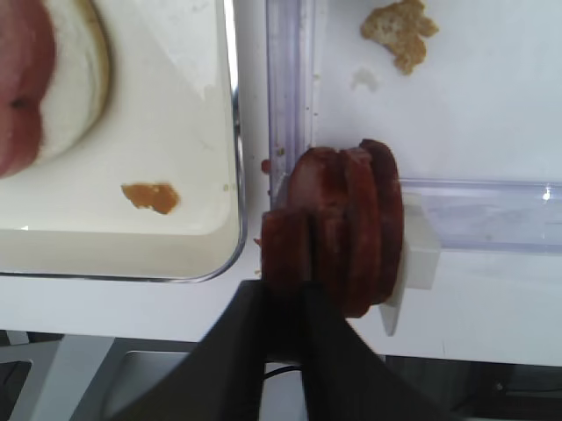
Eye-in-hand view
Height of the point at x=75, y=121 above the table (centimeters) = 1.6
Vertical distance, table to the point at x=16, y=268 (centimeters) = 2.5
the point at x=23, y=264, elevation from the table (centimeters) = 2.2
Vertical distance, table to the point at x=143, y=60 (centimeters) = 0.0
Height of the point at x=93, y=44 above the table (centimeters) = 1.6
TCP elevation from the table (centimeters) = 8.3
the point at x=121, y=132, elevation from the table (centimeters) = 0.0
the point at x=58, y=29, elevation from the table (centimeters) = 1.8
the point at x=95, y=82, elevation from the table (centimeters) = 1.5
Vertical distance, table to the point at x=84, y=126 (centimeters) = 1.6
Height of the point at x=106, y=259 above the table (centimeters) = 1.7
